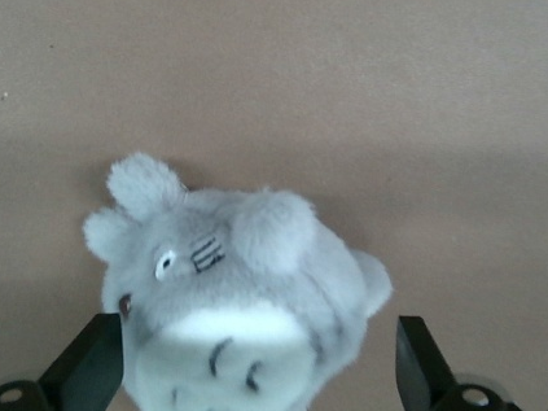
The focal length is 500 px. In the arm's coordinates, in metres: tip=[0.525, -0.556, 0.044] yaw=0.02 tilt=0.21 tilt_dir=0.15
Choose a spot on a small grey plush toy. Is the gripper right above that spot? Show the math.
Small grey plush toy: pixel (244, 301)
Where the gripper would land: (258, 347)
Error right in the picture ≈ -0.007 m
Error up in the picture ≈ 0.026 m
Picture right, in the arm's axes = (cos(yaw), sin(yaw)) = (cos(0.02), sin(0.02)) = (1.000, 0.020)
Picture up, in the arm's axes = (-sin(yaw), cos(yaw)) = (-0.020, 1.000)
Move = error right × picture right + error up × picture up = -0.007 × (1.000, 0.020) + 0.026 × (-0.020, 1.000) = (-0.008, 0.026) m
Target = tip + move = (0.525, -0.556) + (-0.008, 0.026) = (0.517, -0.530) m
Length of the move = √((-0.008)² + 0.026²) = 0.027 m
Lined up (within 0.02 m)? 0.027 ≥ 0.02, so no
